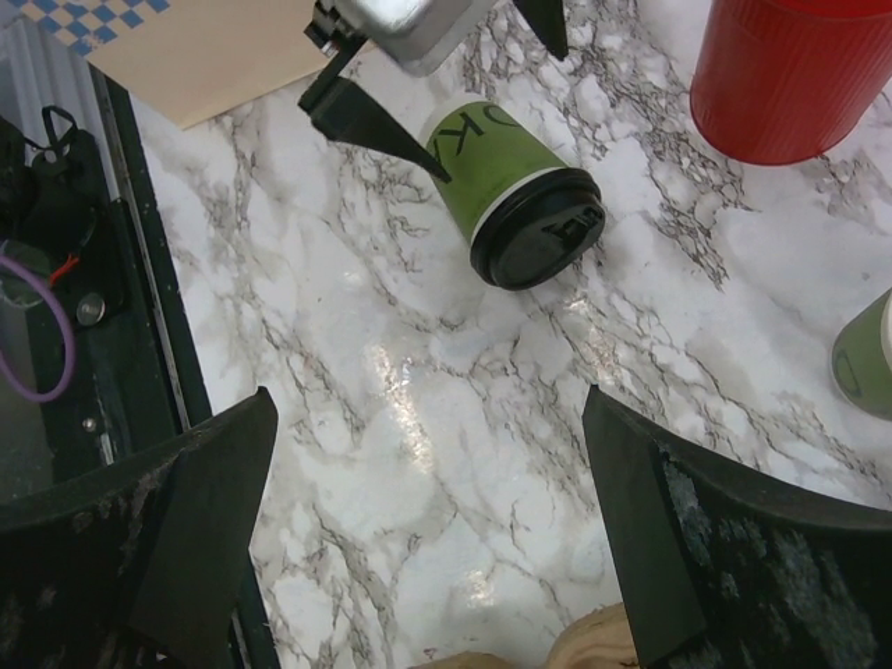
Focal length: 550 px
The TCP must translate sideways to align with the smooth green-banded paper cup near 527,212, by 5.0 cm right.
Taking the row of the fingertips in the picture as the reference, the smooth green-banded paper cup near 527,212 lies above it.
